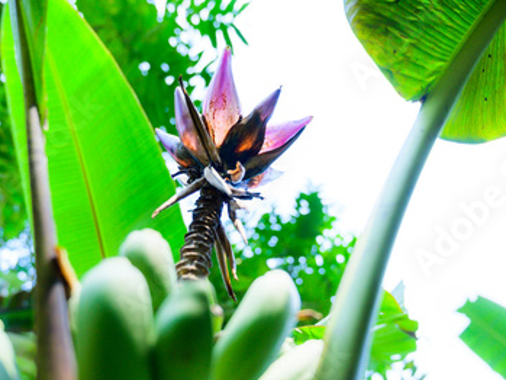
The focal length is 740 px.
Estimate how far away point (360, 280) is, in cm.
40.9
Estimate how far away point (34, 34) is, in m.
0.489
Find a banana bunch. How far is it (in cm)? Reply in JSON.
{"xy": [141, 372], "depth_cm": 37.4}
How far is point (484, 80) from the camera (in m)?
0.726
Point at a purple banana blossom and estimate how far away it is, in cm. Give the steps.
Pixel: (222, 163)
Edge pixels: (199, 276), (228, 50)
Apparent span = sqrt((228 - 199)**2 + (276 - 50)**2) = 228 px
Real span ~ 16.9 cm
Depth = focal length * real span / apparent span = 740 * 16.9 / 228 = 54.9 cm
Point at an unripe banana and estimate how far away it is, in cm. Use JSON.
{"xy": [112, 358], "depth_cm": 36.3}
